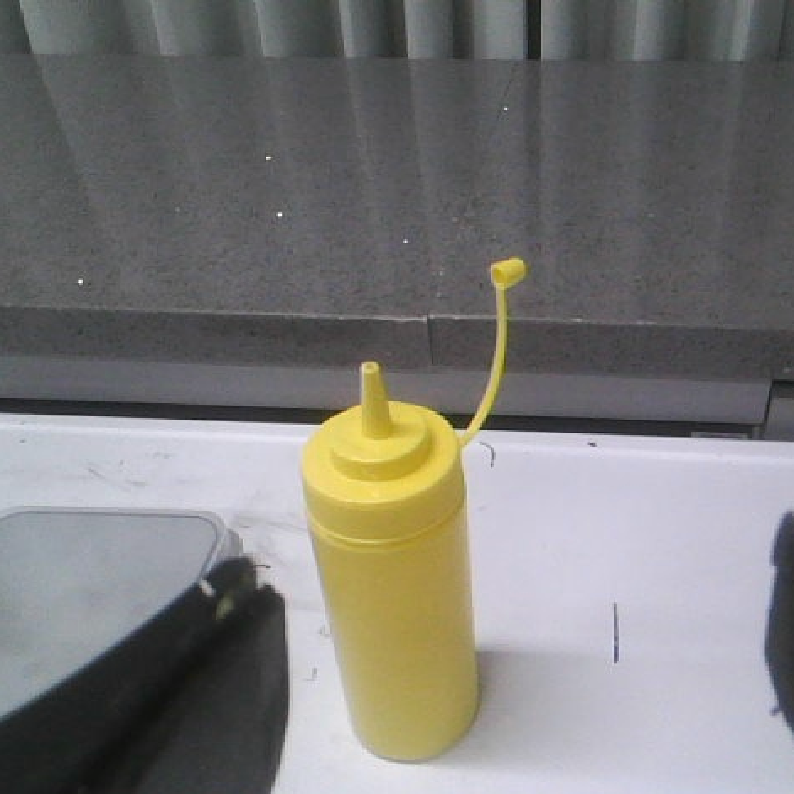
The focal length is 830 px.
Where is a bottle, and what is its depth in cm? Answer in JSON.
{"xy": [383, 472], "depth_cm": 29.4}
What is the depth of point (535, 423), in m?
0.58
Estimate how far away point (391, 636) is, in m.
0.33
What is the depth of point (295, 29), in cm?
105.3
